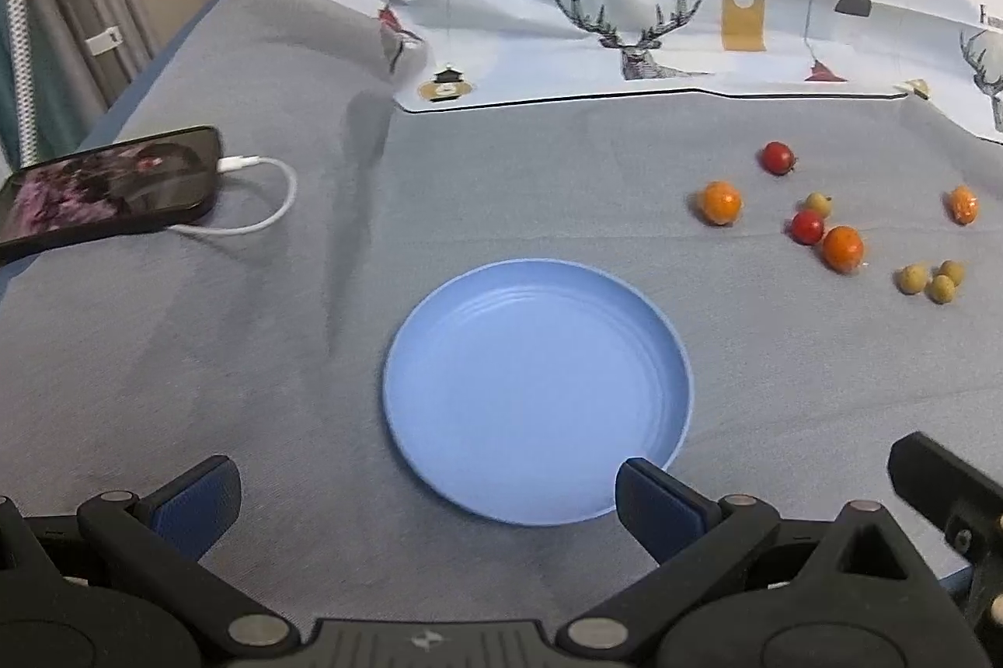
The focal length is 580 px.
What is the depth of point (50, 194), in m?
0.287
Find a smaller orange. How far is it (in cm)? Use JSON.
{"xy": [718, 201], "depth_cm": 43.8}
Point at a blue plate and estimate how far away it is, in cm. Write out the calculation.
Position in the image: (527, 377)
Endpoints: (383, 392), (692, 392)
Span in pixels = 692 - 383 = 309 px
Physical span ≈ 19.5 cm
Distance from the camera = focal length · physical span / span in pixels = 580 · 19.5 / 309 = 36.6 cm
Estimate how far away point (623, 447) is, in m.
0.337
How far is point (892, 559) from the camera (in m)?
0.065
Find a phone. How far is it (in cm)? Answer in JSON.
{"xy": [161, 180], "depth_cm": 29.2}
